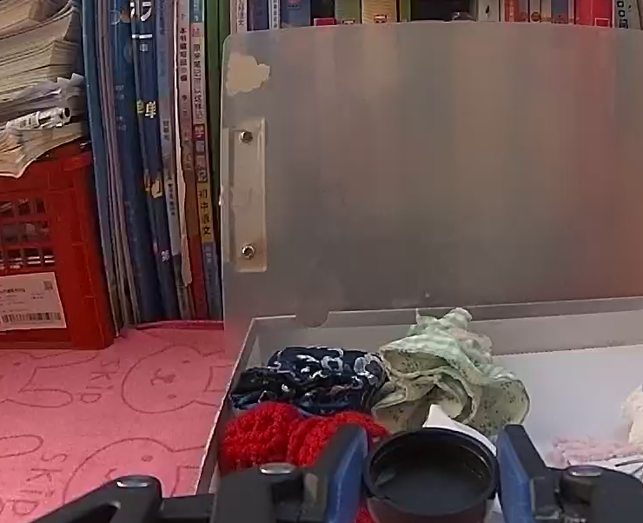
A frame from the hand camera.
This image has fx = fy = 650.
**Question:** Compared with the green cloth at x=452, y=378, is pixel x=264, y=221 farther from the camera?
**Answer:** Yes

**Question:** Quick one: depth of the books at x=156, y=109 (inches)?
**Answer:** ~16.4 inches

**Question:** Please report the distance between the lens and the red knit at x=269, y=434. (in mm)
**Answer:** ~273 millimeters

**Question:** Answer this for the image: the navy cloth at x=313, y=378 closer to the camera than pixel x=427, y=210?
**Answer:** Yes

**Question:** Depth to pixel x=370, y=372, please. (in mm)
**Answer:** ~322 millimeters

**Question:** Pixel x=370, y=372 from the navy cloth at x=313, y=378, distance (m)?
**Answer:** ~0.037 meters

